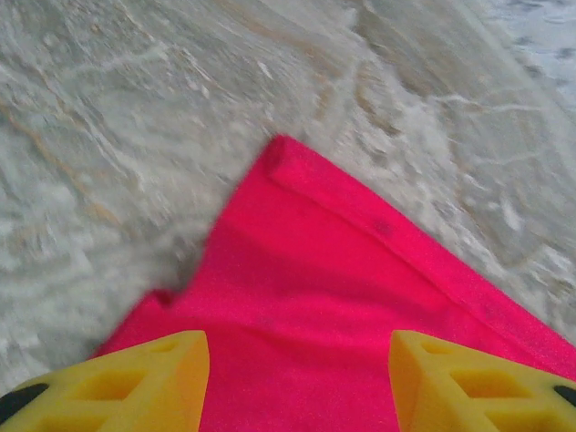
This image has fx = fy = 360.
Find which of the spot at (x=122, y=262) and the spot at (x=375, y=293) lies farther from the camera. the spot at (x=375, y=293)
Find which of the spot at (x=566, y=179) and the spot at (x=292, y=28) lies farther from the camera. the spot at (x=566, y=179)
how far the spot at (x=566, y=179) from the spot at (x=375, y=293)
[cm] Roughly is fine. approx. 21 cm
